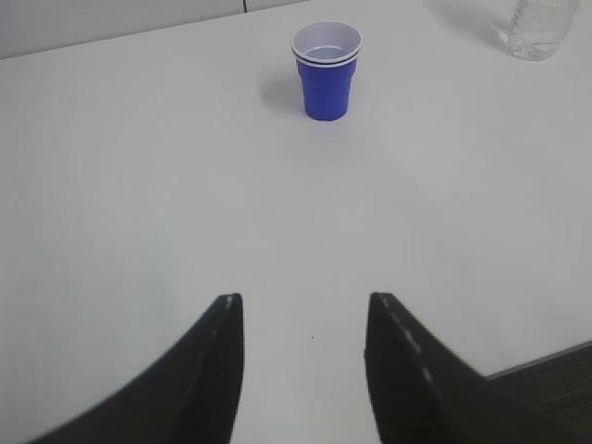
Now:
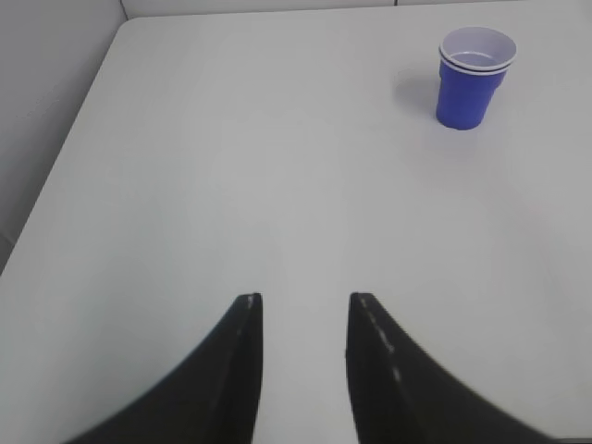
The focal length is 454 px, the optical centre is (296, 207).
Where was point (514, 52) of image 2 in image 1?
[359, 40]
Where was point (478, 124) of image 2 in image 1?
[345, 113]
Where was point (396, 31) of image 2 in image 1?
[250, 38]
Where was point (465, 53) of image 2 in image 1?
[317, 48]
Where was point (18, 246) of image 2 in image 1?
out of view
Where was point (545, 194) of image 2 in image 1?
[416, 164]
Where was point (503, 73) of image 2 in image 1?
[355, 61]
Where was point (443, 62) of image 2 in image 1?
[298, 60]
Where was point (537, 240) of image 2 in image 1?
[419, 208]
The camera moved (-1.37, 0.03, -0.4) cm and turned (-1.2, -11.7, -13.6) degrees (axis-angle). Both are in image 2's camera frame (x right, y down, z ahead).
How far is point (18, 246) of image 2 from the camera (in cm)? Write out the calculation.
Match in image 1: out of view, so can't triangulate
Estimated depth ≈ 43.0 cm
